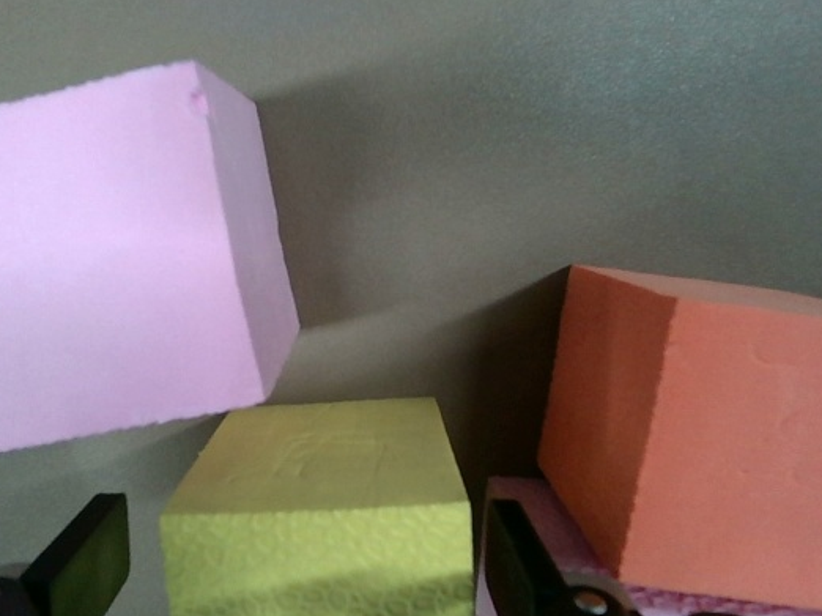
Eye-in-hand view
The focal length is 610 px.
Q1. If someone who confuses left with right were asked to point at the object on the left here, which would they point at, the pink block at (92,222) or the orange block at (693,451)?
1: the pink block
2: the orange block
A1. 2

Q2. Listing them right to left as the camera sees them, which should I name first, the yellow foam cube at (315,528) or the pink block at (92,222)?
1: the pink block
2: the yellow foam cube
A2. 2

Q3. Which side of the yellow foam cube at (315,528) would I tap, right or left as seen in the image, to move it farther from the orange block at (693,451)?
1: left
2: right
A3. 2

